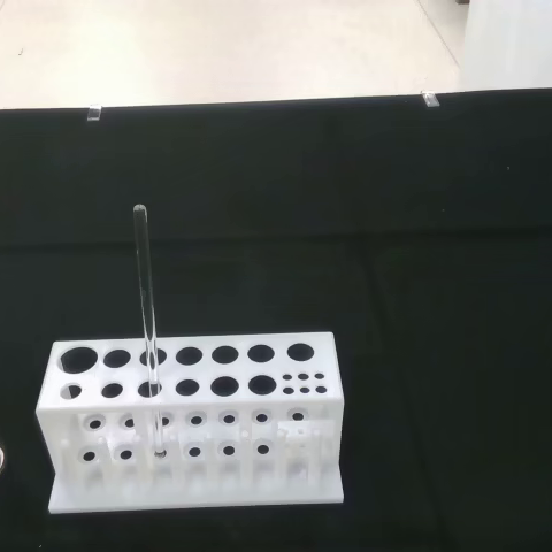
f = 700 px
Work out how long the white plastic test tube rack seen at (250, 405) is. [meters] approx. 0.226 m
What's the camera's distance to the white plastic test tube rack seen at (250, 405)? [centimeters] approx. 52.0 cm
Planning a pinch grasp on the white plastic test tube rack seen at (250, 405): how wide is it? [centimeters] approx. 13.0 cm
